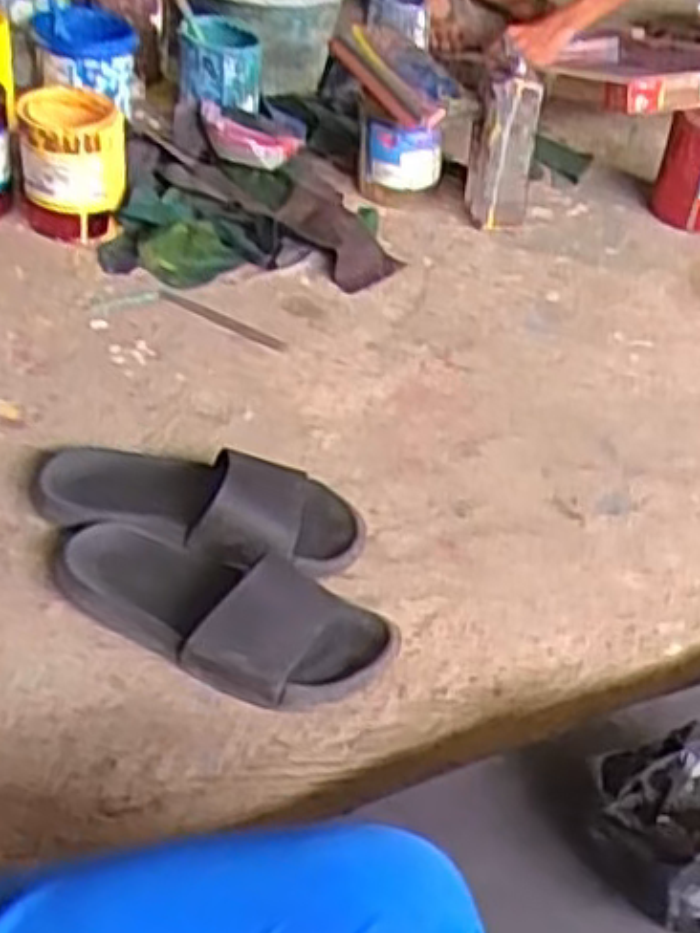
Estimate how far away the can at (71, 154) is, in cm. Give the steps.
Edge pixels: (72, 86), (72, 243)
Real span ≈ 16.6 cm
Span in pixels = 243 − 86 = 157 px
Focal length ≈ 1190 px
Distance from the camera = focal length × real span ÷ span in pixels = 1190 × 16.6 ÷ 157 = 125.8 cm
